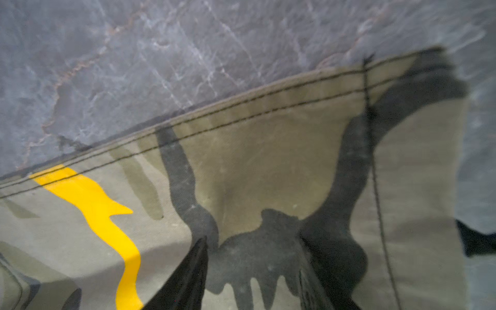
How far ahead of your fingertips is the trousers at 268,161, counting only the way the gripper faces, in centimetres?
1.2cm forward.
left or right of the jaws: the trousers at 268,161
That's right.
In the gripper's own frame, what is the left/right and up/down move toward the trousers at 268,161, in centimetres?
Move the gripper 1.0cm right and 4.5cm up.
